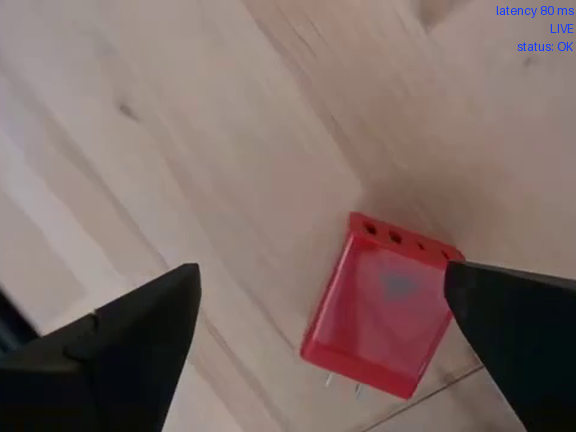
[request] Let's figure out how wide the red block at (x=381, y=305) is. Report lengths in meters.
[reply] 0.043 m.
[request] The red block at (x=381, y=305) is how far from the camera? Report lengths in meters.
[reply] 0.136 m.
